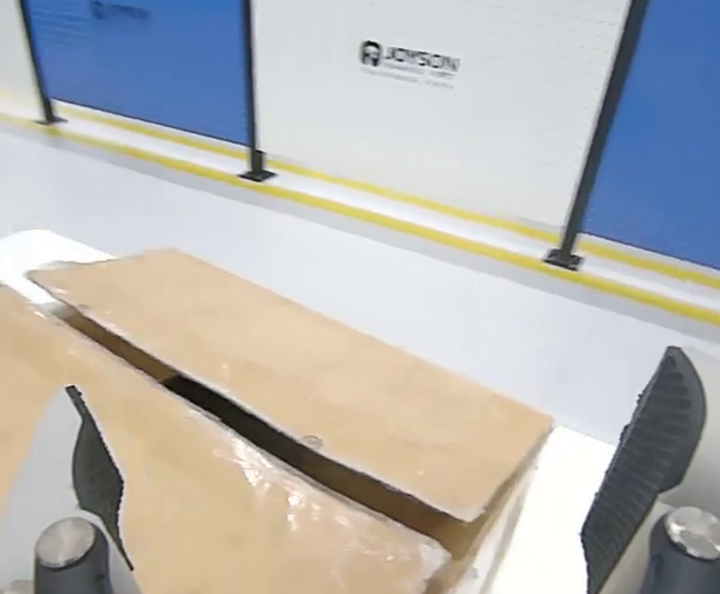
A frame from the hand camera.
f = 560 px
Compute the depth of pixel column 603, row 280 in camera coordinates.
Around 193.2 cm.
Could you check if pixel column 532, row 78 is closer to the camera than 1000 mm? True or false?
False.
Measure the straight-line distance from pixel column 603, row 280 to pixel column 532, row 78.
Around 73.3 cm.
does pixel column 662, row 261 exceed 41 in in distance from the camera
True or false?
True.
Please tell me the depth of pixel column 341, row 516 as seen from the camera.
Around 21.9 cm.
